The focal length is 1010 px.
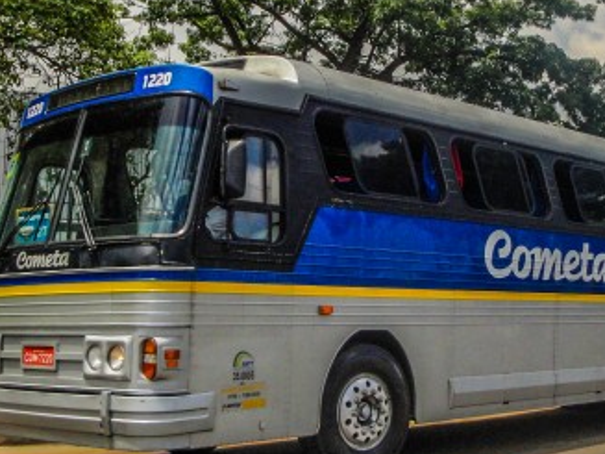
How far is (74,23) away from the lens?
543 inches

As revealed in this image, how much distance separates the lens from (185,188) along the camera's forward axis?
7.43m

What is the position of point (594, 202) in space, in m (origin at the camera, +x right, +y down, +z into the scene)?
(3.46, -0.29, 11.90)

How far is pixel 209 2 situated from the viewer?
2027 cm

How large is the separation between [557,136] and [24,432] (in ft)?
22.4

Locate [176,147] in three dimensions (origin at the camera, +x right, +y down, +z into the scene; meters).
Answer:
(-0.94, -0.60, 7.54)

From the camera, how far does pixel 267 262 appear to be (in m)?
7.96

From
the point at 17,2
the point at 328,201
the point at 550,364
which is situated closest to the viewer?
the point at 328,201

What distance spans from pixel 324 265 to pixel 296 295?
405mm

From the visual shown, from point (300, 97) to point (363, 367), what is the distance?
236 centimetres

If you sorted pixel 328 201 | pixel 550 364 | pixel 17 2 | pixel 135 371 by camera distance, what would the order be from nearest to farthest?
pixel 135 371, pixel 328 201, pixel 550 364, pixel 17 2

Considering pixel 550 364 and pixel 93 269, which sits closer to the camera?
pixel 93 269

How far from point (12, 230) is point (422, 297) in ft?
12.1

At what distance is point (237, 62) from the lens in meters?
8.60

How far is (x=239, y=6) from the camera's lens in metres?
20.0

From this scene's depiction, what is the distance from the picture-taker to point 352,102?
8915 millimetres

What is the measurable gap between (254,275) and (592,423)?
6970 millimetres

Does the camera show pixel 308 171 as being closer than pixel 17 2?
Yes

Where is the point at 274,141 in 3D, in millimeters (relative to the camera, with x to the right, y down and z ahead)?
(-223, -688, 8130)

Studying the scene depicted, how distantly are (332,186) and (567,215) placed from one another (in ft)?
13.1

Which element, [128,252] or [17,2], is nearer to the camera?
[128,252]

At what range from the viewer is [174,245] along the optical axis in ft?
24.0

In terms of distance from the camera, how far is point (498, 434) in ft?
38.6
